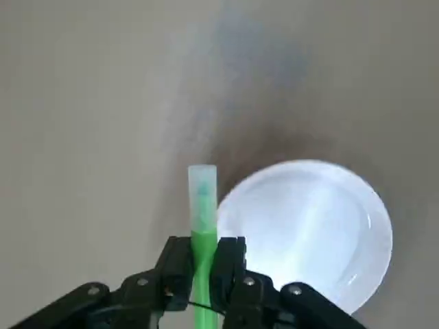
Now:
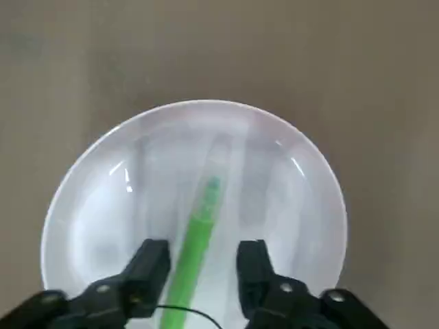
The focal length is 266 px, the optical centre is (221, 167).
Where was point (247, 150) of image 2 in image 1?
[336, 194]
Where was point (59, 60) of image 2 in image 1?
[241, 120]
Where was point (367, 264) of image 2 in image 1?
[397, 289]
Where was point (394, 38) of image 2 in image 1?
out of view
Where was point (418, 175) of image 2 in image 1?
out of view
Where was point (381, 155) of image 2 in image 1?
[427, 217]
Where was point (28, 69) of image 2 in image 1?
[223, 122]
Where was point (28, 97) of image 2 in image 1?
[218, 137]
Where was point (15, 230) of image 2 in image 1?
[188, 209]
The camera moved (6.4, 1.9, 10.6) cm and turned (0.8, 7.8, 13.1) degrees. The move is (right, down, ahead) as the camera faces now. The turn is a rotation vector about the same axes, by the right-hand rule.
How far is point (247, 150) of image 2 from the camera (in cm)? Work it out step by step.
In image 1: (336, 194)
Lens distortion: small
With the camera's turn undone = (336, 194) rotated by (-0.8, -7.8, -13.1) degrees = (299, 175)
Disparity in x = 299 - 247 = 52 px
Pixels from centre = 299 - 221 = 78 px
Depth = (focal length · move right - pixels from centre · move ahead) / disparity = (266 · 6.4 - 78 · 10.6) / 52 = (1702.4 - 826.8) / 52 = 875.6 / 52 = 16.8 cm
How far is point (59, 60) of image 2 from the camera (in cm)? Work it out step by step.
In image 1: (241, 120)
Lens distortion: small
With the camera's turn undone = (241, 120) rotated by (-0.8, -7.8, -13.1) degrees = (194, 125)
Disparity in x = 194 - 59 = 135 px
Pixels from centre = 194 - 221 = -27 px
Depth = (focal length · move right - pixels from centre · move ahead) / disparity = (266 · 6.4 - (-27) · 10.6) / 135 = (1702.4 - (-286.2)) / 135 = 1988.6 / 135 = 14.7 cm
